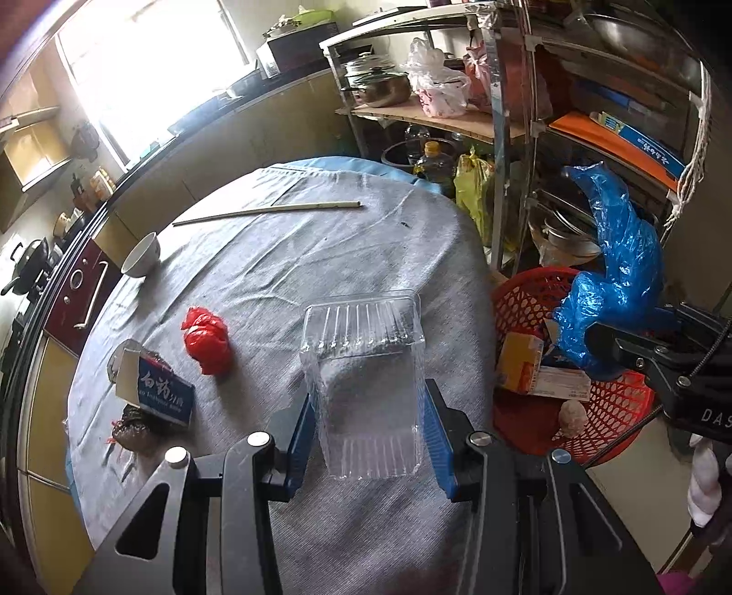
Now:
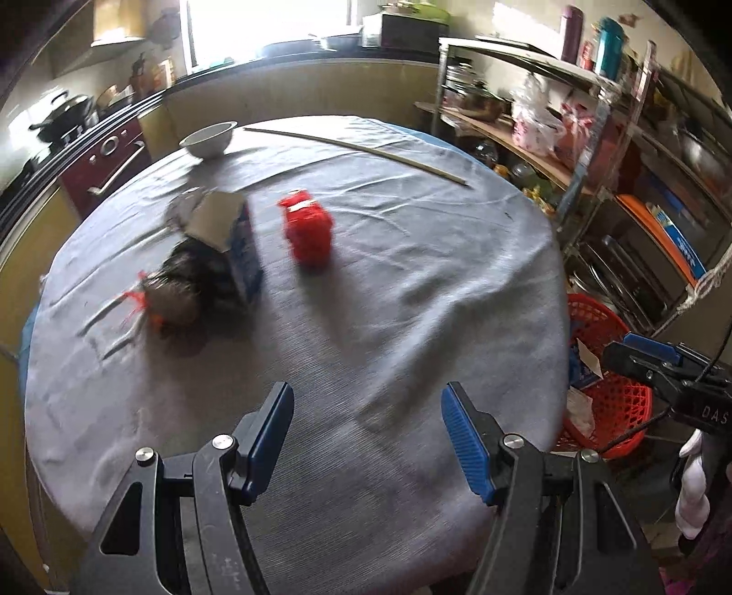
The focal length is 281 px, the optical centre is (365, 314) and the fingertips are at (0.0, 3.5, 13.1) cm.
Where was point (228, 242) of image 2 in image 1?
[139, 398]
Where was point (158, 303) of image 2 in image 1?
[128, 445]
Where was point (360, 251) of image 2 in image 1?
[257, 342]
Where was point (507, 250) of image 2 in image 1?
[402, 275]
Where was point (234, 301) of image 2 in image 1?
[176, 425]
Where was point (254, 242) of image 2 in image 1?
[175, 369]
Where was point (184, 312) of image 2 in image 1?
[146, 445]
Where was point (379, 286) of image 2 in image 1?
[272, 376]
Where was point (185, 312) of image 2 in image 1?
[147, 445]
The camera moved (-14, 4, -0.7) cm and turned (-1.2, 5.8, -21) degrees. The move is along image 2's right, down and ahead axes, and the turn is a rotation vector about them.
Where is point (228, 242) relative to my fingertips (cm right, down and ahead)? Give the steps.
Same point in image 1: (139, 398)
Lens distortion: too large to triangulate
Estimated depth ~ 16.7 cm
Right of the camera ~ -9.1 cm
Down from the camera ~ -4.8 cm
Offset = (right, down, depth) - fingertips = (-9.1, -4.8, 16.7) - (0.0, 3.5, 13.1) = (-9.1, -8.3, 3.6) cm
Would closing now pinch that exact spot? no
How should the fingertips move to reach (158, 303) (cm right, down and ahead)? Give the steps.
Same point in image 1: (128, 445)
Lens distortion: too large to triangulate
Estimated depth ~ 17.3 cm
Right of the camera ~ -15.9 cm
Down from the camera ~ -0.8 cm
Offset = (right, down, depth) - fingertips = (-15.9, -0.8, 17.3) - (0.0, 3.5, 13.1) = (-15.9, -4.3, 4.2) cm
Would closing now pinch that exact spot? no
